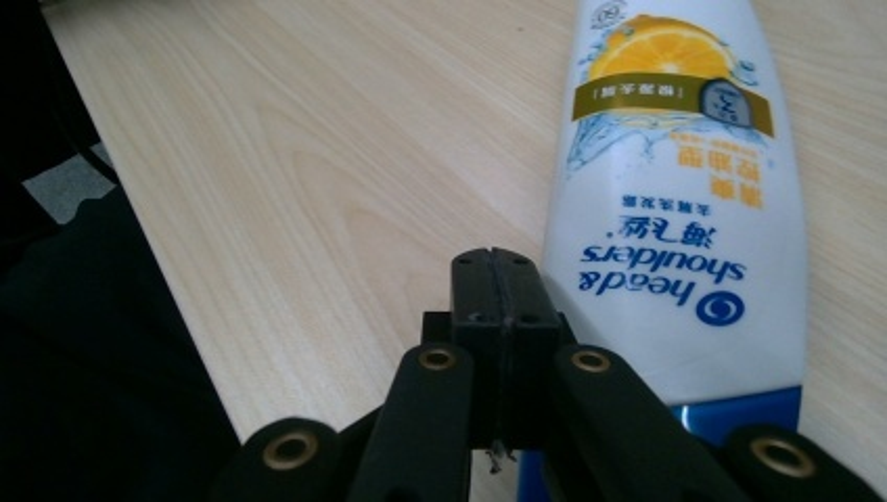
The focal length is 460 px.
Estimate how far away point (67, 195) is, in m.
1.11
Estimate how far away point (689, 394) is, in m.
0.08
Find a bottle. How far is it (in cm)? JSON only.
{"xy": [676, 254], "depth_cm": 10.7}
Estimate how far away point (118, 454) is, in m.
0.22
